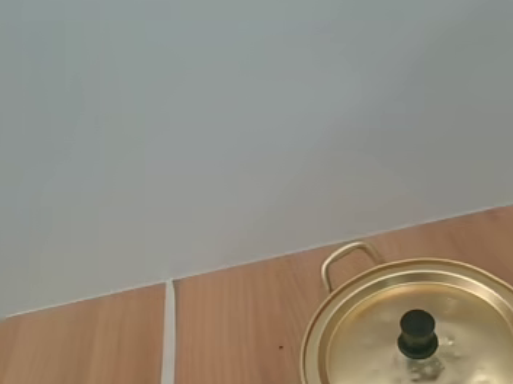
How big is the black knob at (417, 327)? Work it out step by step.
True span ≈ 3.3 cm
Edges: (417, 310), (417, 358)
Span in the image = 358 - 310 = 48 px
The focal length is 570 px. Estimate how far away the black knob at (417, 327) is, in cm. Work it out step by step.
Distance = focal length · true span / span in the image = 570 · 3.3 / 48 = 39.2 cm
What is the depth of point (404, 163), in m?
0.53
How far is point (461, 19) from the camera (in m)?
0.44
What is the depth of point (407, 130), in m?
0.50
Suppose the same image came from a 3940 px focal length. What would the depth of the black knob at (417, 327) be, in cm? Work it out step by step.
Distance = focal length · true span / span in the image = 3940 · 3.3 / 48 = 270.9 cm
